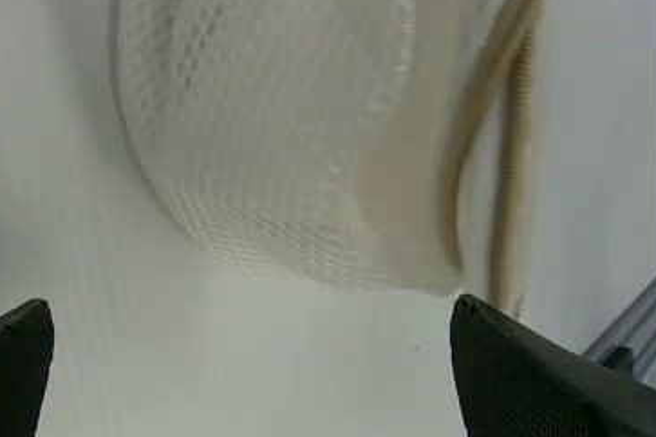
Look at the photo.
### Please estimate the fingertips' distance from the tan zipper @ (508, 51). (Unit: inches) Answer in JSON.
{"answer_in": 3.0}

